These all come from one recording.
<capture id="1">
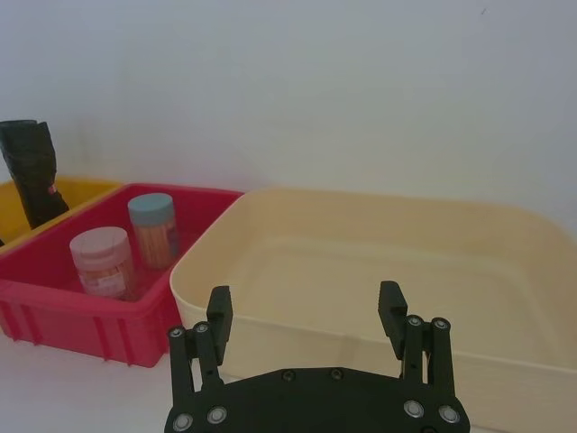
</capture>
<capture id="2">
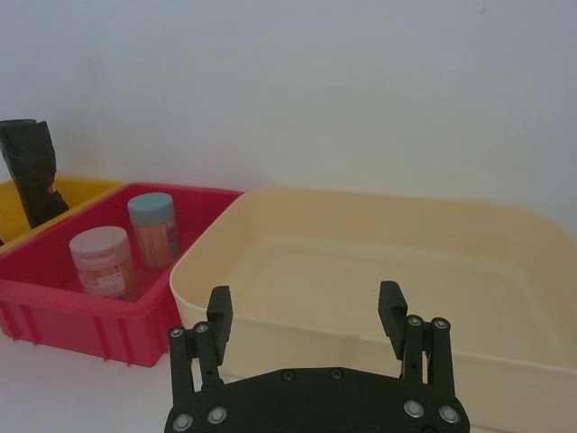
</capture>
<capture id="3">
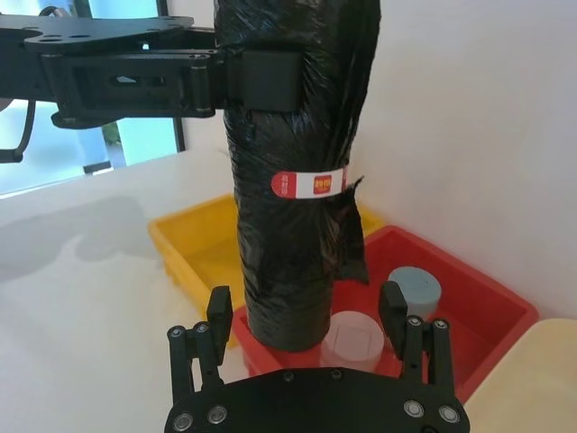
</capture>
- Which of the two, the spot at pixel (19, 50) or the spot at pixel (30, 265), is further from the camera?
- the spot at pixel (30, 265)
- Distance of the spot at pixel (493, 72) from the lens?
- 316mm
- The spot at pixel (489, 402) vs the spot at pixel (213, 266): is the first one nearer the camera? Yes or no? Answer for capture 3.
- yes
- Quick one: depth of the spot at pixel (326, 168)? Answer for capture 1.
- 452mm
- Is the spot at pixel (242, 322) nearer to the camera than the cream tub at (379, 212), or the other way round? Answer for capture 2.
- the spot at pixel (242, 322)
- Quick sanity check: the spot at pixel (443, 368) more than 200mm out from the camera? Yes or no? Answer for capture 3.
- no
